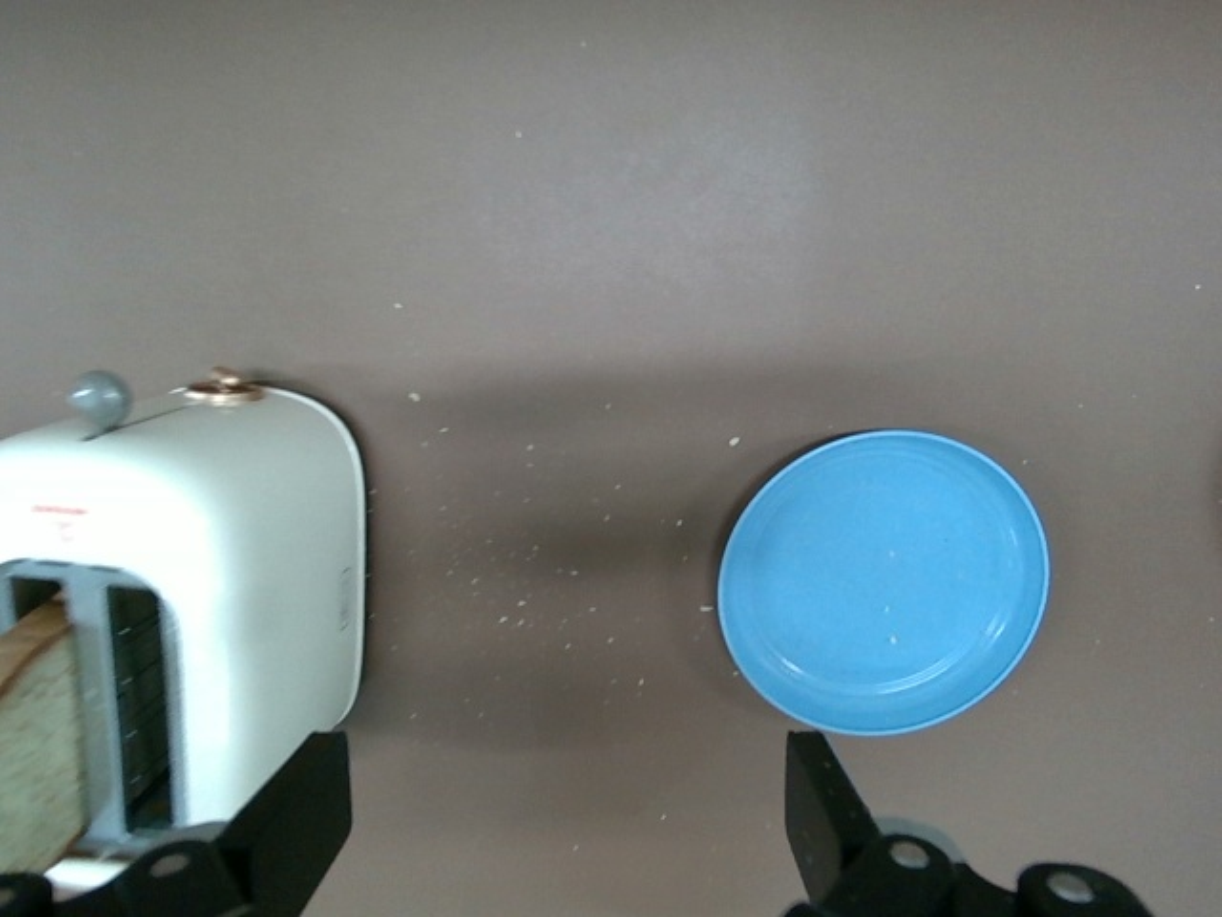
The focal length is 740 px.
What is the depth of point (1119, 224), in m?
0.414
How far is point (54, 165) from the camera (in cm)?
42.5
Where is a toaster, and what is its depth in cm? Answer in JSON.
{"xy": [188, 520], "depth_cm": 30.4}
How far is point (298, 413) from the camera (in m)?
0.415
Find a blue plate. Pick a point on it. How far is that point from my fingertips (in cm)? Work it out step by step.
Where the fingertips would meet: at (570, 746), depth ≈ 16.4 cm
Blue plate: at (884, 591), depth ≈ 46.6 cm
Ahead = object depth - fingertip depth = 46.6 - 16.4 = 30.2 cm
Right of the fingertips ≈ 17.9 cm
Down from the fingertips ≈ 1.6 cm
Distance = √(ahead² + right² + down²) = √(30.2² + 17.9² + 1.6²) = 35.1 cm
